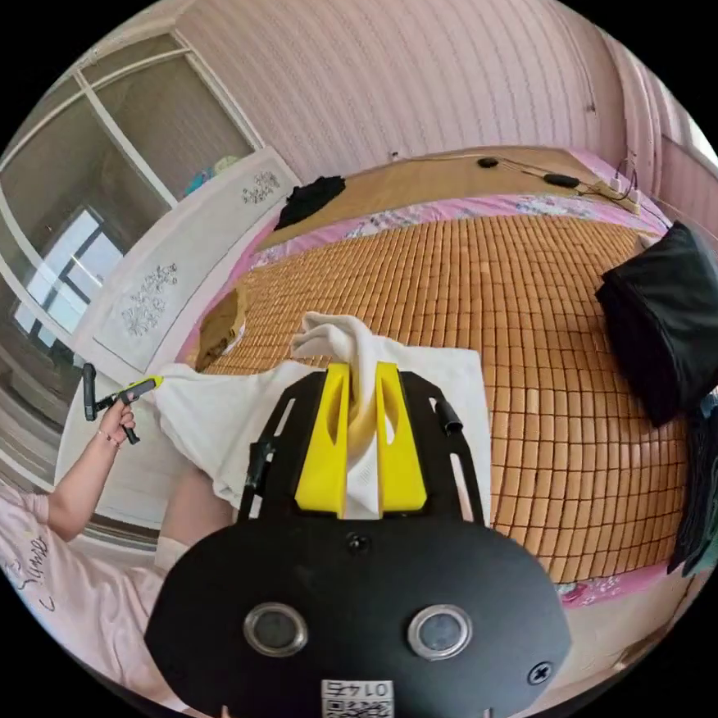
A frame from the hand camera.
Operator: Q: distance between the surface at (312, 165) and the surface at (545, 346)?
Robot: 81.7 in
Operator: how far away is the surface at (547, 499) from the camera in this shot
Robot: 7.8 in
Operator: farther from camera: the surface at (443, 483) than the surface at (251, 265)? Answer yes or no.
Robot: No
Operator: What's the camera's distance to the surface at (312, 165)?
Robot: 58.6 in
